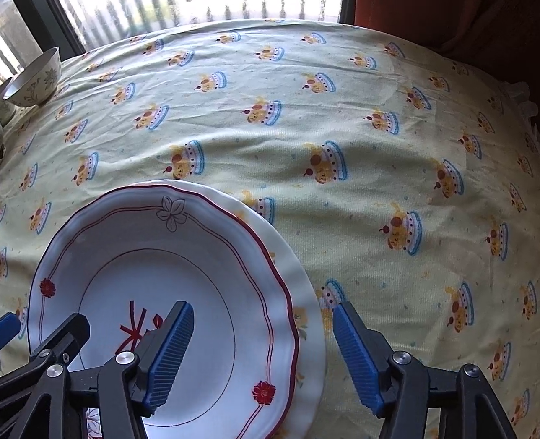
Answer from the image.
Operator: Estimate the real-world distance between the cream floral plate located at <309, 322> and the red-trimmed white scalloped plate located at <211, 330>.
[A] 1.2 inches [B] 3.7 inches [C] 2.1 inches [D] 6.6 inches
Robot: C
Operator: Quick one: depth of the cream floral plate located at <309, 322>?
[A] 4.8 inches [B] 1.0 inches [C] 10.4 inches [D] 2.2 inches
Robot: A
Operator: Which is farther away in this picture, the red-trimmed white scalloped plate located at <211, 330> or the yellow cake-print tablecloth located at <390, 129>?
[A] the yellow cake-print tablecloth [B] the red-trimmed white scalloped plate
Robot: A
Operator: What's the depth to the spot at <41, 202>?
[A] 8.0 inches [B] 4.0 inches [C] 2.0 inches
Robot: A
